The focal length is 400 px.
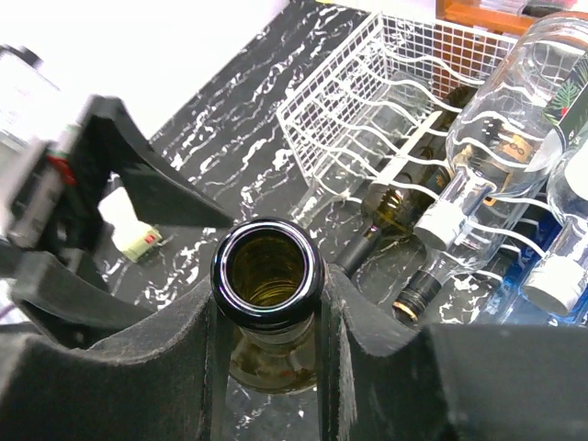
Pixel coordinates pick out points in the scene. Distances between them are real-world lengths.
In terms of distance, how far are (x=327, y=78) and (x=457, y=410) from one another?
48.5cm

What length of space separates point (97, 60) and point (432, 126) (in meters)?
0.528

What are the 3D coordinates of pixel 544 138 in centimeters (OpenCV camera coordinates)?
(20.2, -6.6, 31.7)

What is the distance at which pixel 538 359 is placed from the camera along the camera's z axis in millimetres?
32

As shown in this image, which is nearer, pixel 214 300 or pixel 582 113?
pixel 214 300

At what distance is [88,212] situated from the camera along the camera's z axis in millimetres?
242

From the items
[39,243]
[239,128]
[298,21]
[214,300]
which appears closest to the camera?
[214,300]

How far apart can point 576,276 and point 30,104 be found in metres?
0.334

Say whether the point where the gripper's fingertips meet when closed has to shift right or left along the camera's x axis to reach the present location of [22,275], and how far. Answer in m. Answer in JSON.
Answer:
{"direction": "left", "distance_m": 0.108}

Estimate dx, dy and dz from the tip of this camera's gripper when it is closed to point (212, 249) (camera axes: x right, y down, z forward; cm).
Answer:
(-10.8, 2.1, 41.0)

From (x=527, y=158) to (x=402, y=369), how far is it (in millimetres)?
338

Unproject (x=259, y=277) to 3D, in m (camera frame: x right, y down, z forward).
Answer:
(-0.012, 0.020, 0.141)

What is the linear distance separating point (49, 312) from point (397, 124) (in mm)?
458

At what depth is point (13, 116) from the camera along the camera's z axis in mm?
155

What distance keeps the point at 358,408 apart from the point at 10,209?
190mm

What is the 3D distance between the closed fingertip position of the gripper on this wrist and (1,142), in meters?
0.127

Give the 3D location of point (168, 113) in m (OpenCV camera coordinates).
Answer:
(-0.232, -0.198, 0.741)

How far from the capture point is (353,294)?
0.351 ft

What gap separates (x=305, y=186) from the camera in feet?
1.872

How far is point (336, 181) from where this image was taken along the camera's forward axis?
524 millimetres

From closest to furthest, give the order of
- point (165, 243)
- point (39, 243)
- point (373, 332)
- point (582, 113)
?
point (373, 332) < point (39, 243) < point (582, 113) < point (165, 243)

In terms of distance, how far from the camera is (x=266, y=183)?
1.948ft

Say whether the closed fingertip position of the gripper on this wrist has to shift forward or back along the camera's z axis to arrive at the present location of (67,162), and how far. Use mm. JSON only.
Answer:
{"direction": "forward", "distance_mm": 66}

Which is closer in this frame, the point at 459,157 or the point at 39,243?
the point at 39,243

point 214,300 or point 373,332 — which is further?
point 214,300

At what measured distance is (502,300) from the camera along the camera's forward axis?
41.6cm

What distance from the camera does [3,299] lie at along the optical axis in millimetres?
621
